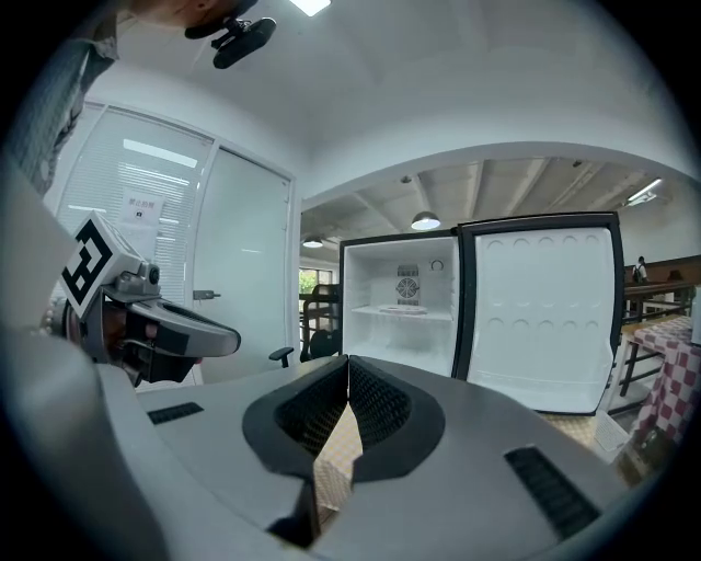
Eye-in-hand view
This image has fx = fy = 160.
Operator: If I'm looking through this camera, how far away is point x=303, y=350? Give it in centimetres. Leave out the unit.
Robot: 129.5
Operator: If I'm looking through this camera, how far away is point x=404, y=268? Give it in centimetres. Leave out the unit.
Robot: 69.0
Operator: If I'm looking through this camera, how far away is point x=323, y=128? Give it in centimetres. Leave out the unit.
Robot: 189.0
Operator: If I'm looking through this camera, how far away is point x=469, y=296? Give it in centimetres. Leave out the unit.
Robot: 34.7
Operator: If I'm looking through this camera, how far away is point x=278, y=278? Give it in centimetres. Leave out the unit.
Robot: 166.5
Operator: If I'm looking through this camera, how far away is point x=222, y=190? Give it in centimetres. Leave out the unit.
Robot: 114.3
